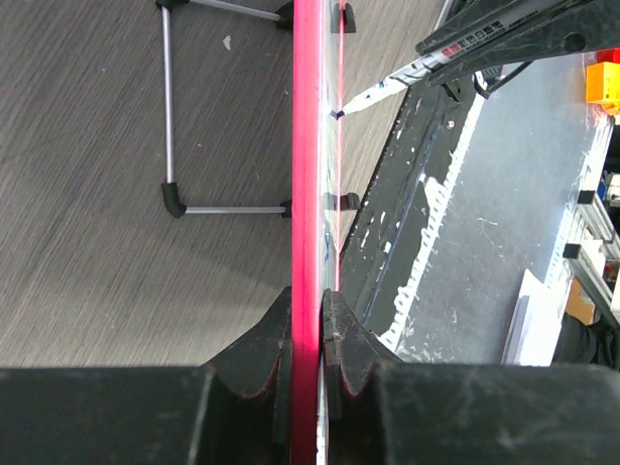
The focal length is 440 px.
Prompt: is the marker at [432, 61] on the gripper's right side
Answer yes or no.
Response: yes

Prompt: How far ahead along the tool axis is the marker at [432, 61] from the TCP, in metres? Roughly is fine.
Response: around 0.13 metres

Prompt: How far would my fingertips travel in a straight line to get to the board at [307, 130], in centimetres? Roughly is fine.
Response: around 7 centimetres

